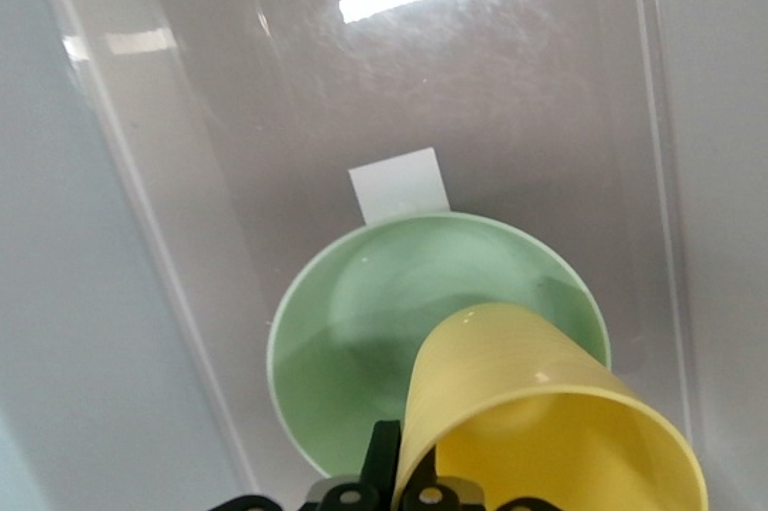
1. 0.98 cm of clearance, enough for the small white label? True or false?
false
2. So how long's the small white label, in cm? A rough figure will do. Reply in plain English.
I'd guess 3 cm.
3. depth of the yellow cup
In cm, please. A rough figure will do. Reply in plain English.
20 cm.
